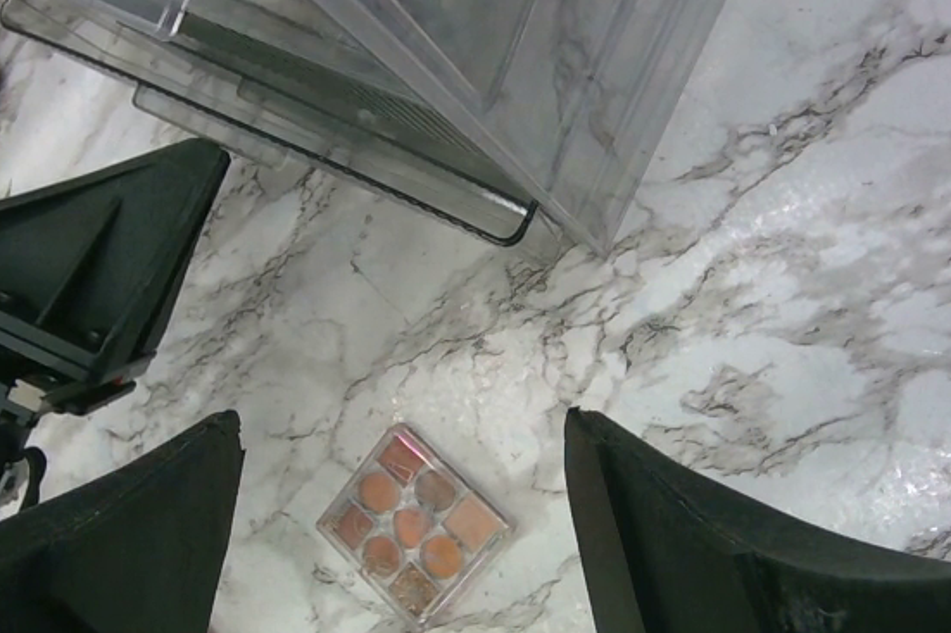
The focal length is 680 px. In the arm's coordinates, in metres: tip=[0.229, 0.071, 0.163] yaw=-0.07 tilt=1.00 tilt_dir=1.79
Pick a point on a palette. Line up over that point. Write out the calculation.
Palette: at (409, 520)
Spot straight below the gripper: (565, 409)
Offset right in the picture ≈ -0.073 m
Offset up in the picture ≈ -0.049 m
Picture right, in the arm's axes = (cos(yaw), sin(yaw)) = (cos(-0.07), sin(-0.07)) = (0.998, -0.070)
Picture up, in the arm's axes = (-sin(yaw), cos(yaw)) = (0.070, 0.998)
Move = offset right × picture right + offset up × picture up = -0.073 × (0.998, -0.070) + (-0.049) × (0.070, 0.998) = (-0.076, -0.044) m
Target = tip + move = (0.229, 0.071) + (-0.076, -0.044) = (0.153, 0.027) m
Length of the move = √((-0.076)² + (-0.044)²) = 0.088 m
Lined up before moving (within 0.02 m)? 0.088 ≥ 0.02, so no
